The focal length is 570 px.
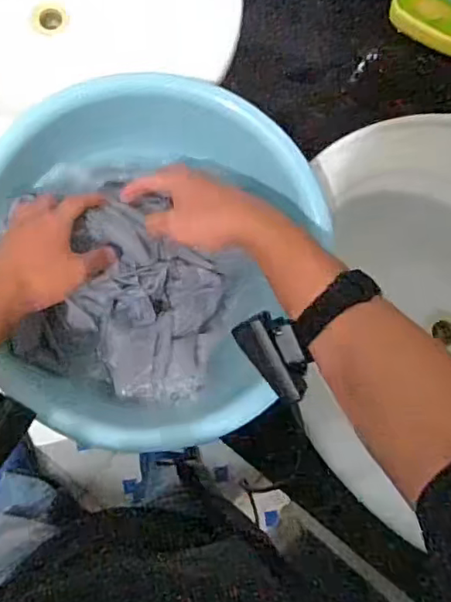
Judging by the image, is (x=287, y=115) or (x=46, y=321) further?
(x=287, y=115)

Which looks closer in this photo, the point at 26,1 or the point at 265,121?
the point at 265,121

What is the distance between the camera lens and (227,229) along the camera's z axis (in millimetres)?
486

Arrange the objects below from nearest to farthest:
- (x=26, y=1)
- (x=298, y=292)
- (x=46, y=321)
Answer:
(x=298, y=292), (x=46, y=321), (x=26, y=1)

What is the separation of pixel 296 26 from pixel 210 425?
568 millimetres

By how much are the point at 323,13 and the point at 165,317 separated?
484 millimetres

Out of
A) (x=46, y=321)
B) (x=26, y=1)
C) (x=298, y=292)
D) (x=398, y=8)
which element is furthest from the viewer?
(x=26, y=1)

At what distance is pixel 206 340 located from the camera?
567mm

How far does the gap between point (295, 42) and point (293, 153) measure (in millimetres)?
342

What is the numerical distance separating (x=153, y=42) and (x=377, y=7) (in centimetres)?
30.6

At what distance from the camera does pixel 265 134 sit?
0.540 meters

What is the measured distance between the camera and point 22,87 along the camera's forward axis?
80.7cm

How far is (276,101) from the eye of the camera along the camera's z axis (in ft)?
2.775

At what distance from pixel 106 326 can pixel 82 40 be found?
48.7 centimetres

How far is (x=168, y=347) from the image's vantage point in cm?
56.0

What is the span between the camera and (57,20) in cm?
78.1

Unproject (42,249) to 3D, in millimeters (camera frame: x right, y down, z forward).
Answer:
(-148, -41, 443)

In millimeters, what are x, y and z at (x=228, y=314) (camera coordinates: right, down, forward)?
(1, 13, 579)

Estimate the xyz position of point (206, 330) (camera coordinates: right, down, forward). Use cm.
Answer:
(-2.0, 2.8, 56.9)

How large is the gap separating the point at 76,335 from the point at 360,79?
0.533 metres

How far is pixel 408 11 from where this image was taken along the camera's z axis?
67.5cm

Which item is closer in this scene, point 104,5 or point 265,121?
point 265,121

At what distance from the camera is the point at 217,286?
0.571 metres
